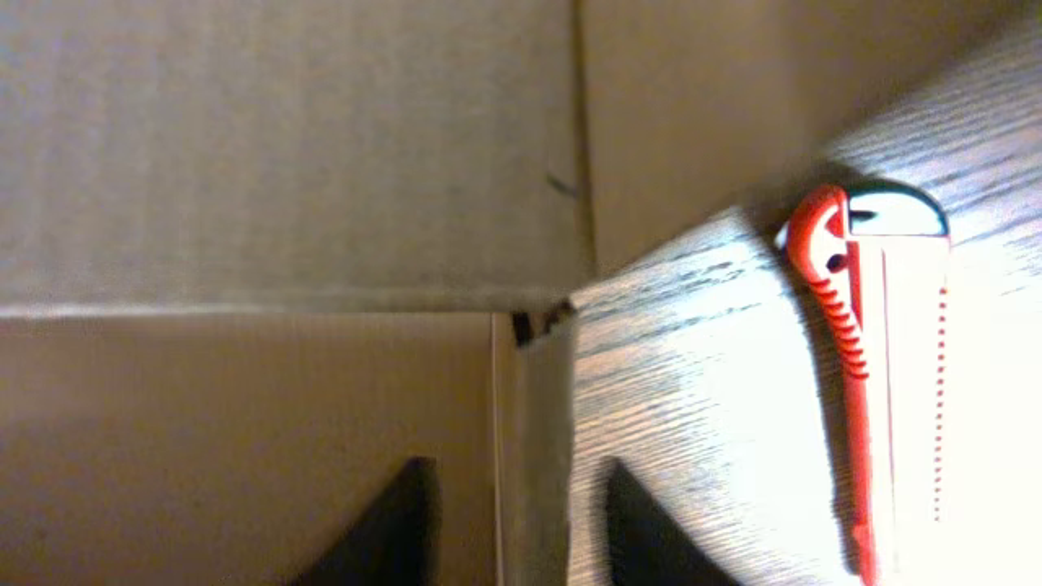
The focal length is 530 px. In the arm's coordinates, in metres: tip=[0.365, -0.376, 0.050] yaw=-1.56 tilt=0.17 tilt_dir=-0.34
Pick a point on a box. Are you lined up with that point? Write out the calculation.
Box: pixel (328, 179)
Where the gripper would land: (508, 357)
Offset right in the image ≈ -0.045 m
Offset up in the image ≈ 0.048 m
Image right, in the arm's axes = (cos(yaw), sin(yaw)) = (cos(-1.56), sin(-1.56)) = (0.011, -1.000)
Image up, in the arm's axes = (-sin(yaw), cos(yaw)) = (1.000, 0.011)
Move = offset right × image right + offset up × image up = -0.045 × (0.011, -1.000) + 0.048 × (1.000, 0.011) = (0.048, 0.046) m
Target = tip + move = (0.365, -0.376) + (0.048, 0.046) = (0.413, -0.330) m
Length of the move = √(0.048² + 0.046²) = 0.066 m
Lined up (within 0.02 m)? 0.066 ≥ 0.02, so no
